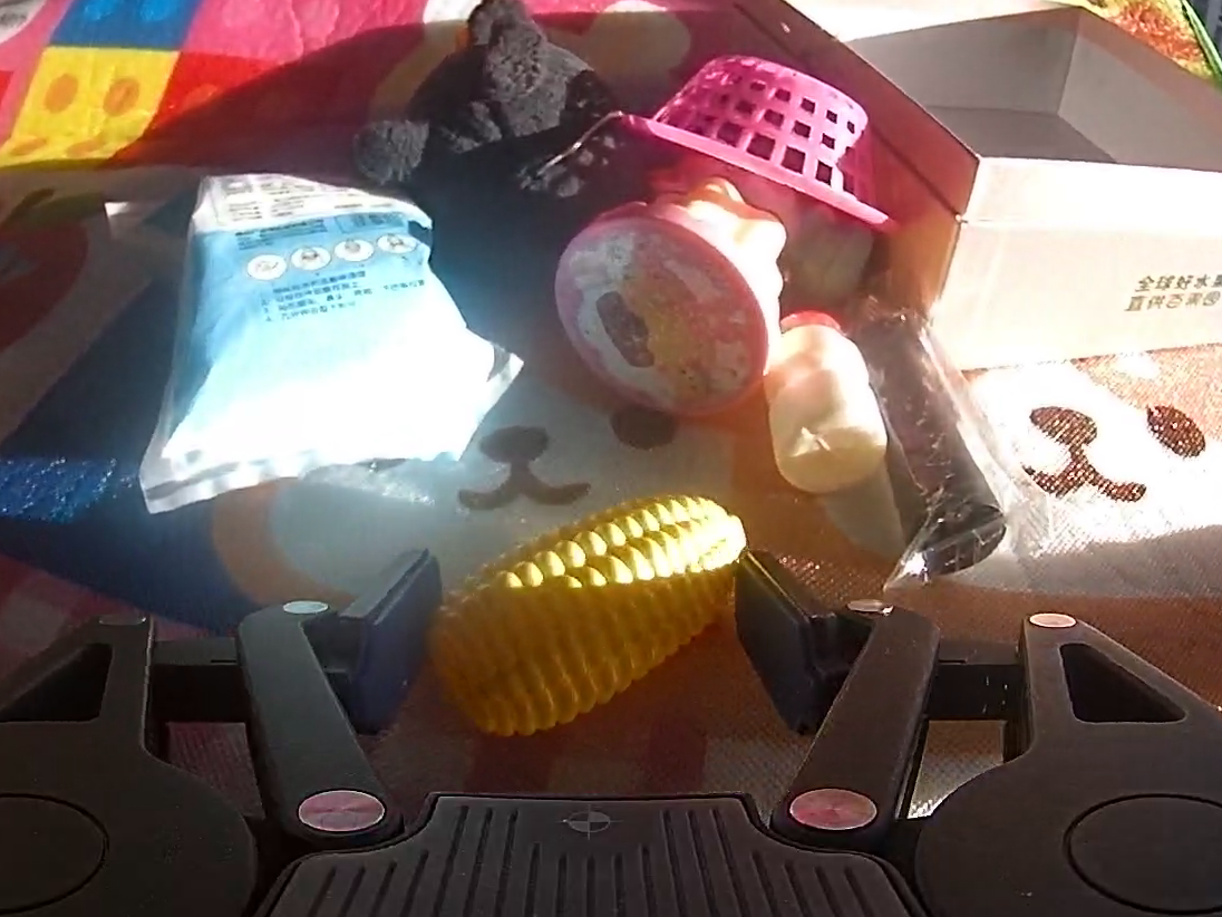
the corn how wide
(in cm)
3.0 cm

Quick one: depth of the corn in cm?
13.5 cm

